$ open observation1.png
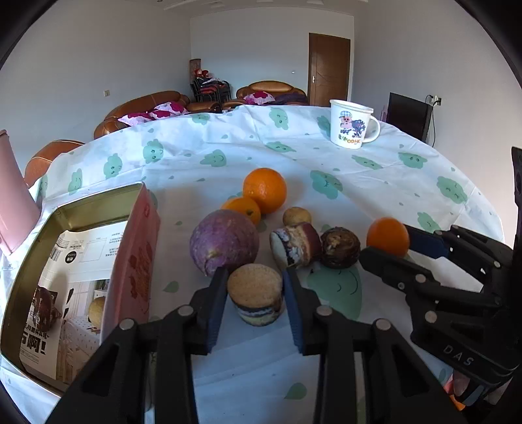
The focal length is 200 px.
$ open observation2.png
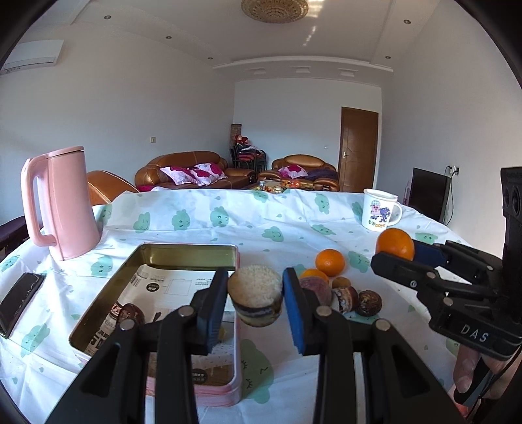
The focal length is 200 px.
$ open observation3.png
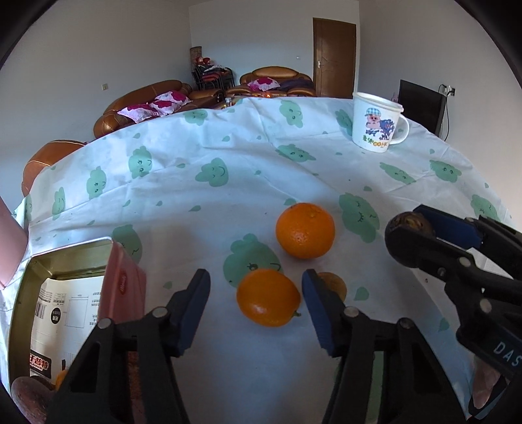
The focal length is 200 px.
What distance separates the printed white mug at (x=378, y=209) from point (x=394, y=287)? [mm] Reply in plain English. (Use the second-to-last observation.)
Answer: Between the printed white mug at (x=378, y=209) and point (x=394, y=287), the distance is 256 millimetres.
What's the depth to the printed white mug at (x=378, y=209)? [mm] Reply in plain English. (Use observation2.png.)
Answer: The depth of the printed white mug at (x=378, y=209) is 437 millimetres.
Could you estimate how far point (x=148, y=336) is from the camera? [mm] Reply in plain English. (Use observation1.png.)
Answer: The camera sees point (x=148, y=336) at a depth of 64 millimetres.
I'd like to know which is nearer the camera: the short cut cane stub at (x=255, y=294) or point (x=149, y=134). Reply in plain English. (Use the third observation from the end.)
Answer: Of the two, the short cut cane stub at (x=255, y=294) and point (x=149, y=134), the one nearest the camera is the short cut cane stub at (x=255, y=294).
